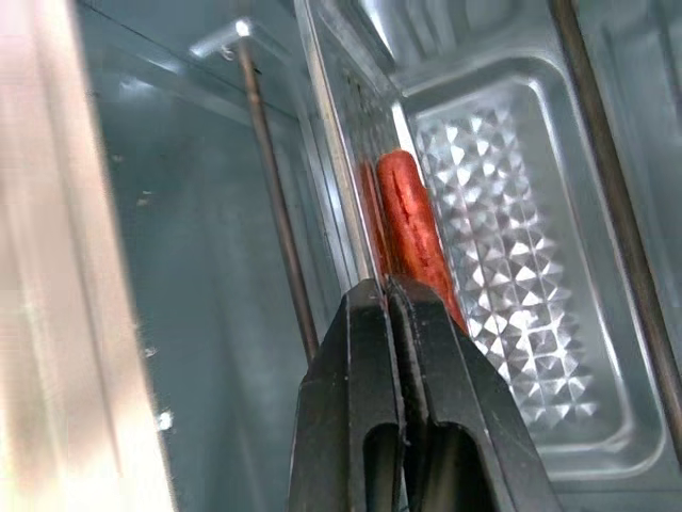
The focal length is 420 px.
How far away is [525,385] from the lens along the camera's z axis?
0.761 feet

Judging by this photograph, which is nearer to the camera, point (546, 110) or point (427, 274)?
point (427, 274)

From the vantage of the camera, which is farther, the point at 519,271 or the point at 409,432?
the point at 519,271

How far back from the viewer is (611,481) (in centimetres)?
20.9

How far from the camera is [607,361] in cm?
21.8

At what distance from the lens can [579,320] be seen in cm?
22.5

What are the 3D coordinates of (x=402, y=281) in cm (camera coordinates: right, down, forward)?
(1.3, 0.5, 8.6)

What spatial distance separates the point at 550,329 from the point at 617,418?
0.05 metres

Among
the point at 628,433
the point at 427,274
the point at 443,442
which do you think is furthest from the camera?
the point at 628,433

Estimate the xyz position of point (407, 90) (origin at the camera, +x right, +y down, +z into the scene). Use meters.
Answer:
(0.041, -0.094, 0.240)

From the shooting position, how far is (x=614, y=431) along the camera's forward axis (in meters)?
0.22

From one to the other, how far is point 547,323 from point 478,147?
10.7cm

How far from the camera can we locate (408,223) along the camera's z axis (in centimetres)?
13.5

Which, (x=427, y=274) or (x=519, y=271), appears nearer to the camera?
(x=427, y=274)

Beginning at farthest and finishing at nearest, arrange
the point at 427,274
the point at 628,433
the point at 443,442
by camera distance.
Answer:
the point at 628,433 > the point at 427,274 > the point at 443,442

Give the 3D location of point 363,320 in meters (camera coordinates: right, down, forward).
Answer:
(0.005, 0.011, 0.075)

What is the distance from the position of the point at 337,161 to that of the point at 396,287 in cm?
3.5

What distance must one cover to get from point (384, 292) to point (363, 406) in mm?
30

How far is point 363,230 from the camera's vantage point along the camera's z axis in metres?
0.10

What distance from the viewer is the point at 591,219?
223mm

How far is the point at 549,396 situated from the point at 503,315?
0.05m

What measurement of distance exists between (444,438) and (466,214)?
0.21m

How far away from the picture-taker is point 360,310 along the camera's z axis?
0.252 ft
